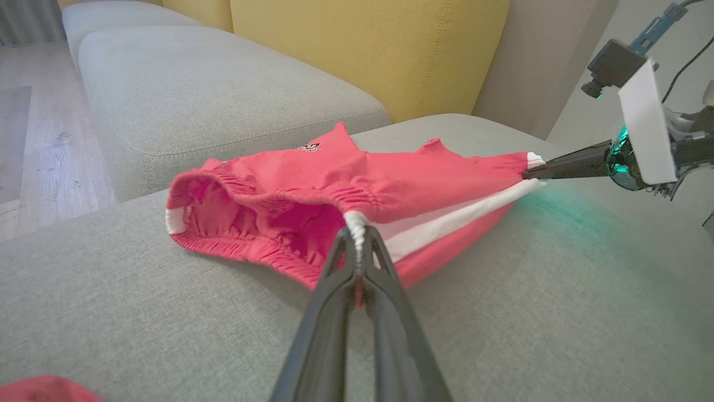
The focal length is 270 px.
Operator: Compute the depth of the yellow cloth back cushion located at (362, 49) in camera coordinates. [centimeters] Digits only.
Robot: 71.3
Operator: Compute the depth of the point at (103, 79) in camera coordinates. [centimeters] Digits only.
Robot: 57.2
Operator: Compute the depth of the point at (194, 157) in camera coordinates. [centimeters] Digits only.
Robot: 40.1
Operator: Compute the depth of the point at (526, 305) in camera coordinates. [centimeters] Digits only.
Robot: 19.5
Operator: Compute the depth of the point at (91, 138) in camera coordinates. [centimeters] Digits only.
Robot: 98.3
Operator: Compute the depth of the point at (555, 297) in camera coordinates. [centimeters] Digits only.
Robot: 20.4
